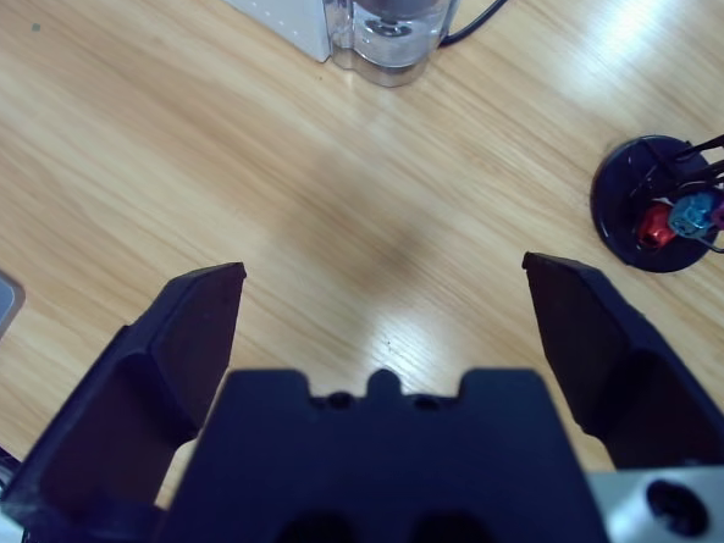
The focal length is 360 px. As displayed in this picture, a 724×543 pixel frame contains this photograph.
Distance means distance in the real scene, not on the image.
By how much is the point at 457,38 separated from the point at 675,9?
199 millimetres

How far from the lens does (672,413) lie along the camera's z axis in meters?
0.07

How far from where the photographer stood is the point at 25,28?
0.29 meters

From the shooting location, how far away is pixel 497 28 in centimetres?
29.2

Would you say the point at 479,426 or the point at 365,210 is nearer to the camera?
the point at 479,426

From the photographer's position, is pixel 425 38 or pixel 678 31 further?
pixel 678 31

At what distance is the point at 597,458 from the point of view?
0.27 meters

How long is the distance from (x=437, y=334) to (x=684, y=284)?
0.686 ft

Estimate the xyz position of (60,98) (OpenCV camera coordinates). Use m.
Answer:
(-0.230, -0.132, 0.287)

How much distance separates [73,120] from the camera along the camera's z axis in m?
0.29

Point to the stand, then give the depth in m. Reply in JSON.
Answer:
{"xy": [666, 205], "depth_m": 0.244}

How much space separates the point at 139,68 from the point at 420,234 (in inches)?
9.82

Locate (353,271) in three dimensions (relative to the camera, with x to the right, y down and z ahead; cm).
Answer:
(-0.6, 0.0, 28.0)

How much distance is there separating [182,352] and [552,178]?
0.963 feet

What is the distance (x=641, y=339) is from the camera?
0.07 meters

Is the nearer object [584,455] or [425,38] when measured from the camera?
[425,38]

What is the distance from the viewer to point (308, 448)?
48mm

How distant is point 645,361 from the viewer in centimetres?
7.0
